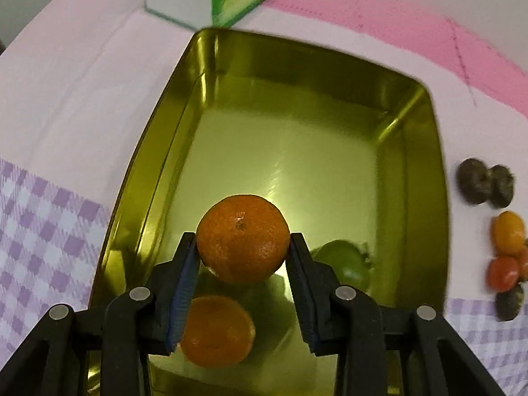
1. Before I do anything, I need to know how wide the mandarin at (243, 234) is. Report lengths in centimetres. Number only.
3.7
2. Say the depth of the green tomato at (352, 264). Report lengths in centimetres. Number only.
13.3
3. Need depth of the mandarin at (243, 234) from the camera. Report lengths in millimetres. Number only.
107
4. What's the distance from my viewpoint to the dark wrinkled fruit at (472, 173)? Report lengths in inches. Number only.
7.0
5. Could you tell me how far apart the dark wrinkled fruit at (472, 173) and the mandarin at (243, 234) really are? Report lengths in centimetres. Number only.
20.7
